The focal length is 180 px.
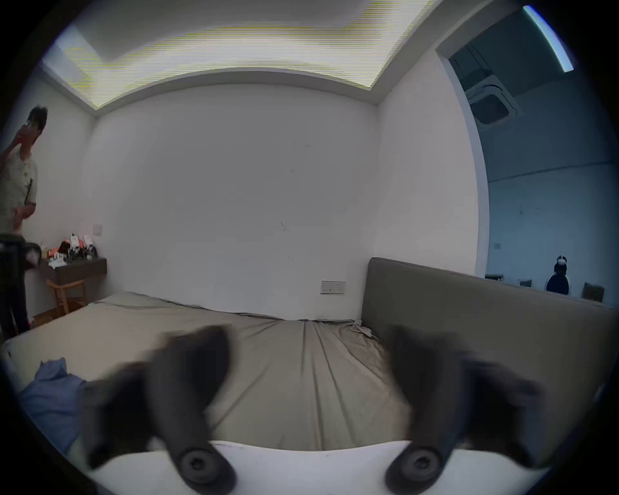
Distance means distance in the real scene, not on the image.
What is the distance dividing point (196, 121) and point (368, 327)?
189.2cm

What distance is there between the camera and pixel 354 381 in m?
0.623

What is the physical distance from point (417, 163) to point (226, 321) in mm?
1504

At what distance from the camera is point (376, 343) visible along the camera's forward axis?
90.1cm

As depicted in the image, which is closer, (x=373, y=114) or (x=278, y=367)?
(x=278, y=367)

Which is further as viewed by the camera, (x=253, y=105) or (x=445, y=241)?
(x=253, y=105)

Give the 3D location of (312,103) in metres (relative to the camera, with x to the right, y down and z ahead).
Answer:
(0.028, -1.182, 1.196)

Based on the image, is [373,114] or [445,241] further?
[373,114]

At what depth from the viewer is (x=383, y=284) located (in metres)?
0.934

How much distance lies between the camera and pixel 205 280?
1.113 meters

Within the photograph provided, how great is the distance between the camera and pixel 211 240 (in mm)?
1109

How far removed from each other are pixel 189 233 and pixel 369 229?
131.2cm

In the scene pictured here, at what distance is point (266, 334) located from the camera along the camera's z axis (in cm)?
96.9

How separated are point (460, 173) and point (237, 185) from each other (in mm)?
1278

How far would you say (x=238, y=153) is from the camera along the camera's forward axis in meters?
1.107

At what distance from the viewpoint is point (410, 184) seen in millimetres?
944

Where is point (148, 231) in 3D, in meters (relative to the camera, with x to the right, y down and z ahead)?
(-1.155, -0.119, 0.978)

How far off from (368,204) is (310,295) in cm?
82.1

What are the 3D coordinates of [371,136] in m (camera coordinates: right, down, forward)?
(0.530, -0.960, 1.329)

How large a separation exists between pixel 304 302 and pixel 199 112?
1.676 meters

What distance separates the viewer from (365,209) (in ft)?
4.444

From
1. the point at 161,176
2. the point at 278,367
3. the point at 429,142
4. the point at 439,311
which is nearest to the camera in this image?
the point at 439,311

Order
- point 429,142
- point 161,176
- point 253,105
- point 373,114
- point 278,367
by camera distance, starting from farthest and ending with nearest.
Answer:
point 373,114
point 253,105
point 161,176
point 429,142
point 278,367
